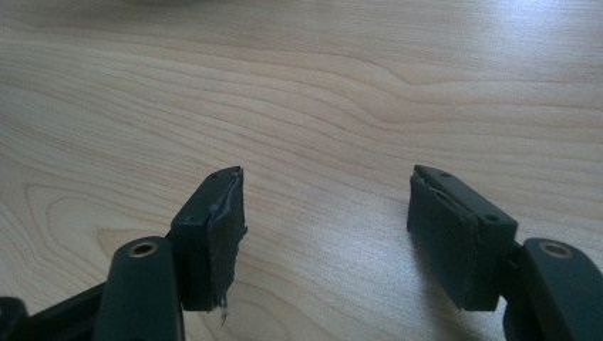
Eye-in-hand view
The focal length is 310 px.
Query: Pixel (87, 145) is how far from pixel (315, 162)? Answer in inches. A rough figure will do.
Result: It comes to 5 in.
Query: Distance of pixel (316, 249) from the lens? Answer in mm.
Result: 113 mm or so.
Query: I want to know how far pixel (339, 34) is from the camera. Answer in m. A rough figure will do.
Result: About 0.18 m from the camera.
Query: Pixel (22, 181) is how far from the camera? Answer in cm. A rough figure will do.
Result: 17 cm from the camera.
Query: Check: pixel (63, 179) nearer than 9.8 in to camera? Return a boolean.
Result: True
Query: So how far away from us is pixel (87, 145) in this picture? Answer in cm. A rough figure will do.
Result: Roughly 18 cm from the viewpoint.
